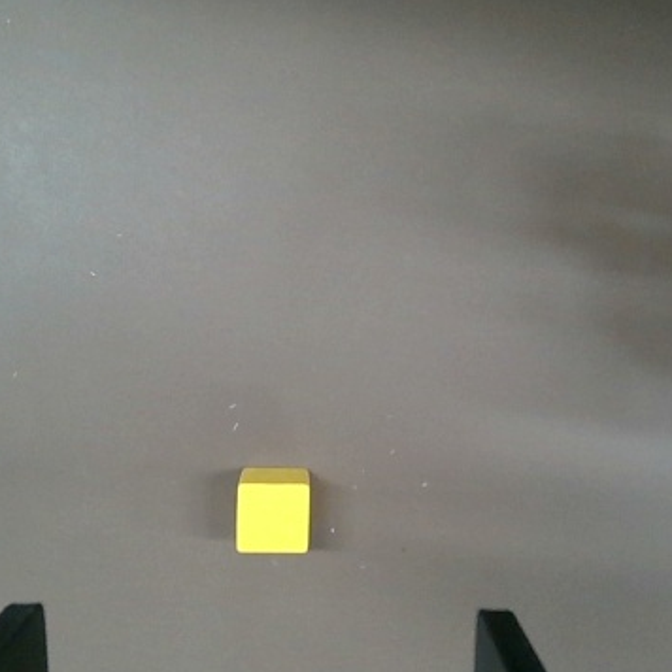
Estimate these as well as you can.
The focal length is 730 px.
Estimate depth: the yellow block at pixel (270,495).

About 49.9cm.

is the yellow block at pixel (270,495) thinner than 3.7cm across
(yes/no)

No

